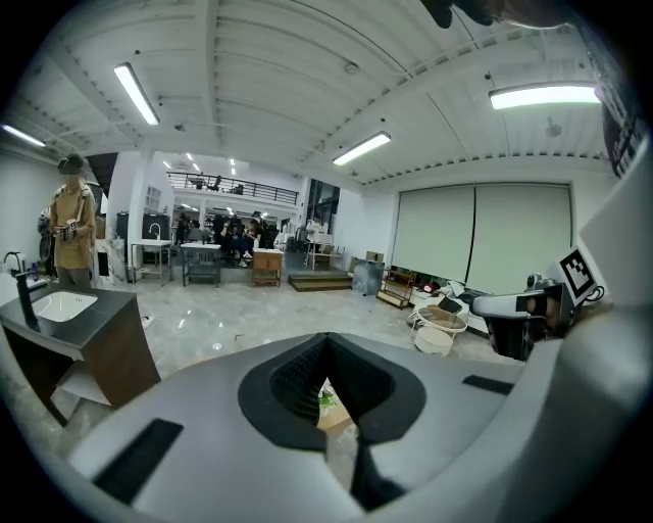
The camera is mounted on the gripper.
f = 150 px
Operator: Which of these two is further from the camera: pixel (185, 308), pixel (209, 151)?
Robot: Pixel (209, 151).
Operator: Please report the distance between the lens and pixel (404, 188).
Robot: 10.5 ft.
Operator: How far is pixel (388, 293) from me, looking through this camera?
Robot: 10.6 ft.
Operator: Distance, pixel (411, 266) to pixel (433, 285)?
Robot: 2.2 ft.
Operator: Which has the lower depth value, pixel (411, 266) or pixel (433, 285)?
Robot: Pixel (433, 285).
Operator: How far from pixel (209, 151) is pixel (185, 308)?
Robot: 10.0 ft.
